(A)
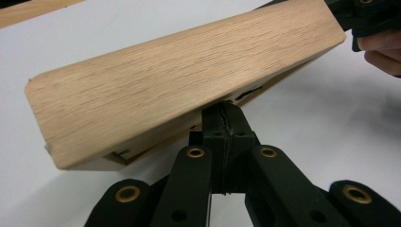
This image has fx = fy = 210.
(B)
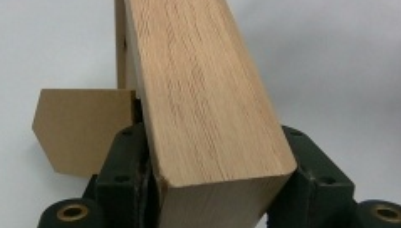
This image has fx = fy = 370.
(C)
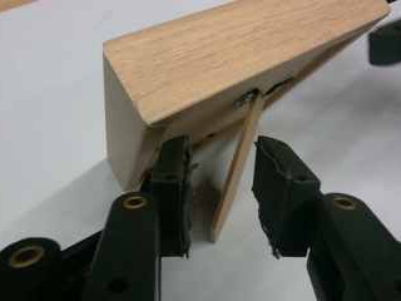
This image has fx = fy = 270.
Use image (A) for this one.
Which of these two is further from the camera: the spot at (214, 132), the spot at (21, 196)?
The spot at (21, 196).
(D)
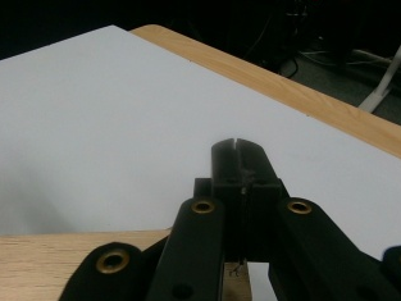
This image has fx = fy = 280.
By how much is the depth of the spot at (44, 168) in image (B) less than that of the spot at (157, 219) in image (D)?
3.6 cm.
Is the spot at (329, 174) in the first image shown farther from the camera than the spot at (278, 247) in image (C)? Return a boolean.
True
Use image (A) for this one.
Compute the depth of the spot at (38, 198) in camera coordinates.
14.8 cm.
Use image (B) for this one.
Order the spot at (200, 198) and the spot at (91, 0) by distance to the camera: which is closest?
The spot at (200, 198).
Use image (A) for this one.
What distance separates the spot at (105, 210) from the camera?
5.2 cm.
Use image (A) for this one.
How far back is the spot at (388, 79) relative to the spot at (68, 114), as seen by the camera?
17.2 cm.
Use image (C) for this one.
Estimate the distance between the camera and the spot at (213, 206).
17.8 cm.
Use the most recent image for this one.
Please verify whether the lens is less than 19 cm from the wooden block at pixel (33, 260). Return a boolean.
True
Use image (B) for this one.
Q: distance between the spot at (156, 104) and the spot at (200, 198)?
1.9 cm.
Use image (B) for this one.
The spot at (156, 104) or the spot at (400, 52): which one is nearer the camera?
The spot at (156, 104).
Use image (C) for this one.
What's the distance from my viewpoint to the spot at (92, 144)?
19.9 cm.
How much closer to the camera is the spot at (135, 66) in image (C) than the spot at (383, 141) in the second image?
14.8 cm.
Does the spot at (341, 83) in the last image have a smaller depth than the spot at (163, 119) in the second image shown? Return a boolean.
False
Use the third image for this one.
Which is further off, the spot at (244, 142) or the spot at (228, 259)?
The spot at (228, 259).
